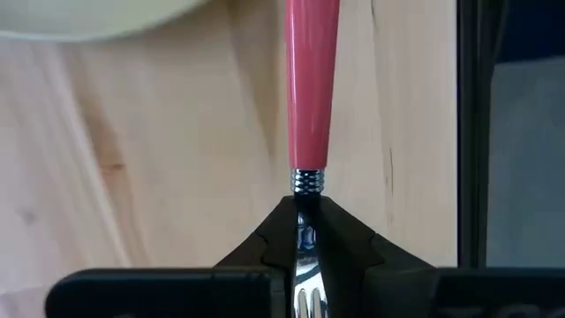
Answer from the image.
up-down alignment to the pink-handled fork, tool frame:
5 cm up
